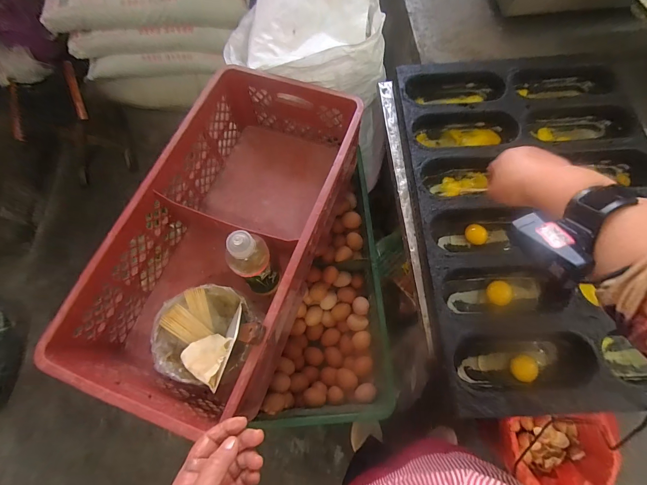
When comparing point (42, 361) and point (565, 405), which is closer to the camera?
point (565, 405)

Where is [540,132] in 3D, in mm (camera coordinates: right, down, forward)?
(399, -202, 587)

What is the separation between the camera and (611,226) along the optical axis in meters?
0.261

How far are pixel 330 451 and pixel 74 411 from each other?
840 mm

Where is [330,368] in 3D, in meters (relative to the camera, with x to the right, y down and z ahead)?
(0.016, 0.308, 0.779)

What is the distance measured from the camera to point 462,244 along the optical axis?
0.518 m

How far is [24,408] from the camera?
1033 mm

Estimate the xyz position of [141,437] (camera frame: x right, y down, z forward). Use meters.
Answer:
(-0.628, 0.671, 1.100)

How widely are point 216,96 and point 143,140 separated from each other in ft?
3.466

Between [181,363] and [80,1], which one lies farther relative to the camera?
[80,1]

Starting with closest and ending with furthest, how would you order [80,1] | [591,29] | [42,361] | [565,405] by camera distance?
1. [565,405]
2. [42,361]
3. [591,29]
4. [80,1]

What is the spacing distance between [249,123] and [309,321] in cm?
53.2

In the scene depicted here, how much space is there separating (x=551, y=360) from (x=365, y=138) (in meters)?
0.648

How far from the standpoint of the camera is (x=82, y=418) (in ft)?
3.403

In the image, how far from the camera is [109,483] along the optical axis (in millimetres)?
1093

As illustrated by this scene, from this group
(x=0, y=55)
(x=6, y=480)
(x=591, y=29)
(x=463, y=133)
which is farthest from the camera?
(x=0, y=55)

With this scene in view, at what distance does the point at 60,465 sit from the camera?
1.092 m

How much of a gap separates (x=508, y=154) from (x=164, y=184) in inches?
23.15

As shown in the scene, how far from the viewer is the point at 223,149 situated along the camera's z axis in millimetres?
797

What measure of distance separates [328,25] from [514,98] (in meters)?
0.421

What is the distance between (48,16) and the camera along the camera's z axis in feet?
3.987

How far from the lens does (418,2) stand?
77.7 cm
